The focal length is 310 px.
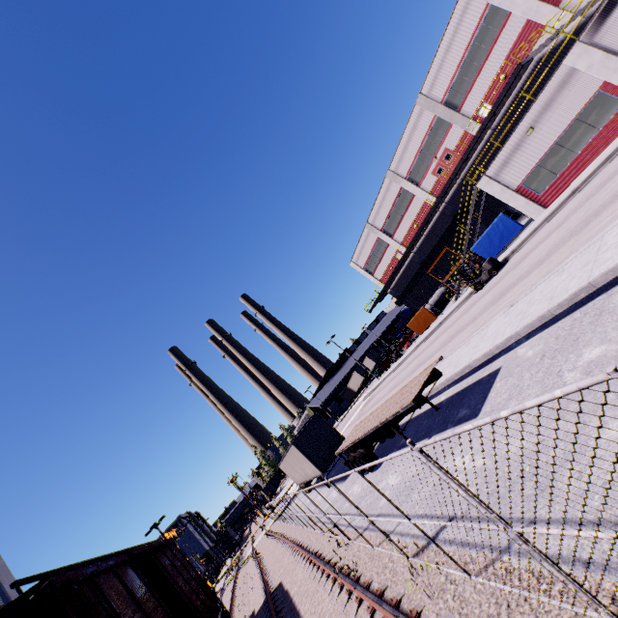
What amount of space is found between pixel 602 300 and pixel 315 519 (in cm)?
1712

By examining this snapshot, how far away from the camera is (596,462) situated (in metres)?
4.20

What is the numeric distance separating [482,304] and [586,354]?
1366 cm

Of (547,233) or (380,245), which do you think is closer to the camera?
(547,233)

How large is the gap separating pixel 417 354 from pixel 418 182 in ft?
64.5

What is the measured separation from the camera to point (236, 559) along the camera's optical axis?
47.8 metres

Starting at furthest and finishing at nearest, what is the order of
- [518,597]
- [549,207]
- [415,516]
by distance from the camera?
[549,207] > [415,516] > [518,597]

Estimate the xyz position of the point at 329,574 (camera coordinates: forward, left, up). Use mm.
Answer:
(8867, -596, -7606)

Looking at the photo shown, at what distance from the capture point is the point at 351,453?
16.2 m

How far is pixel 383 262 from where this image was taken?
4544 centimetres

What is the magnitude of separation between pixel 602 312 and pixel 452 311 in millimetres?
22336

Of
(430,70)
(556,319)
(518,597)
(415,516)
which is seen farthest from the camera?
(430,70)

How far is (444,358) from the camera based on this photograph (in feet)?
52.3

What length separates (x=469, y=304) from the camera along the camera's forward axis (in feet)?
77.2

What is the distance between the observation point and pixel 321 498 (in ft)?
72.3

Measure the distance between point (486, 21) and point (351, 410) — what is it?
178ft

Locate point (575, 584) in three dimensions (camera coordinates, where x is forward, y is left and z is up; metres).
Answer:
(2.62, -2.27, -2.34)

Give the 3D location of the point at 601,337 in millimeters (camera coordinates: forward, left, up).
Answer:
(6402, -6052, -590)

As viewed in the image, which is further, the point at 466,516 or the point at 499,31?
the point at 499,31

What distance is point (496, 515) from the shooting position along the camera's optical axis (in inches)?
110

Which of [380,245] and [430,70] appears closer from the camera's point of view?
[430,70]

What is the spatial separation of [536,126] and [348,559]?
1009 inches

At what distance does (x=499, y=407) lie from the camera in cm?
815
